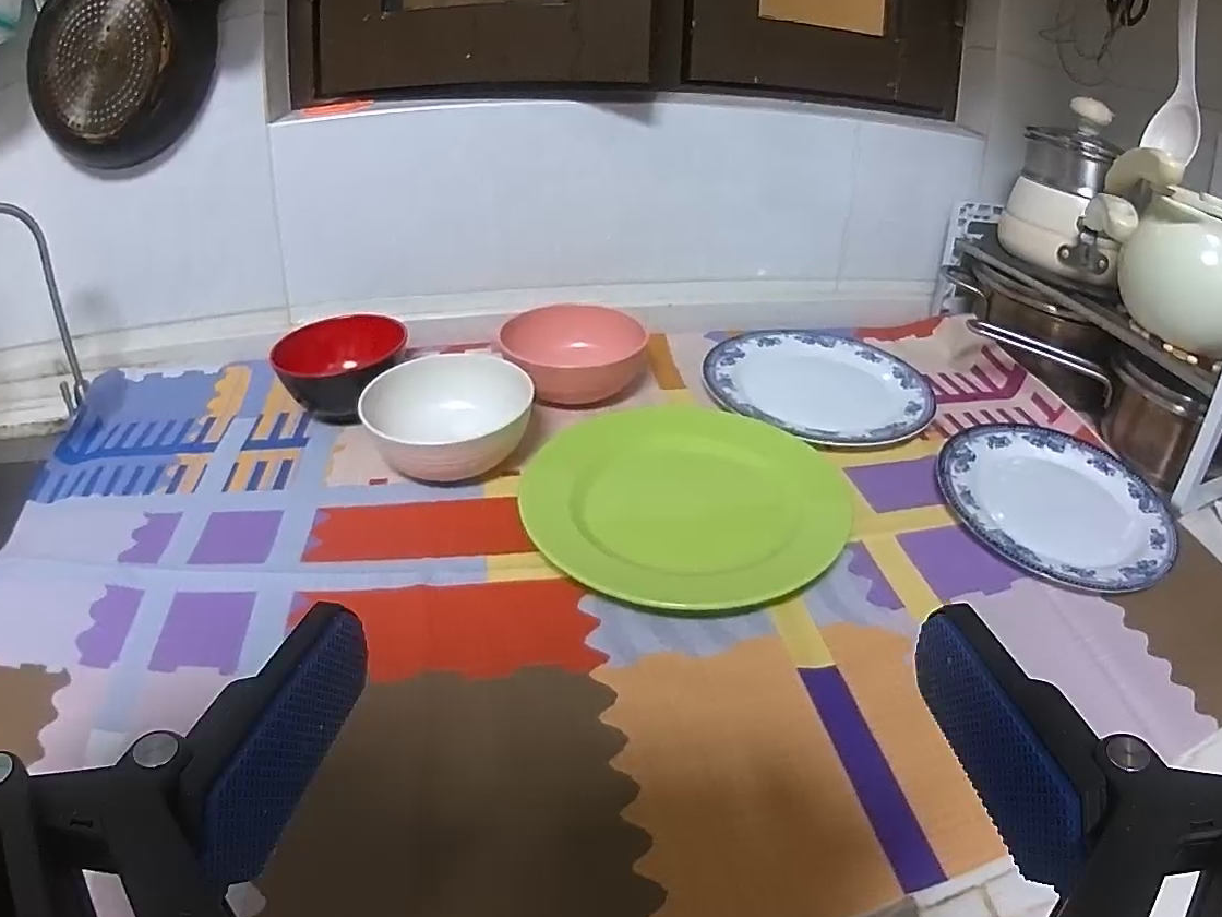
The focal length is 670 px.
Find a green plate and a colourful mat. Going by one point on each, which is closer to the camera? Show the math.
Green plate: pixel (684, 505), depth ≈ 44.9 cm
Colourful mat: pixel (458, 749), depth ≈ 28.1 cm
Comparison: 28.1 < 44.9
Answer: colourful mat
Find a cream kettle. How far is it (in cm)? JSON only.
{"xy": [1195, 280], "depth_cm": 39.0}
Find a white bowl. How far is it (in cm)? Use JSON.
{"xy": [447, 416], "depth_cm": 51.6}
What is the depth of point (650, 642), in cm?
34.8
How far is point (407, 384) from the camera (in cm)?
50.4
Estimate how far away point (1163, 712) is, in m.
0.279
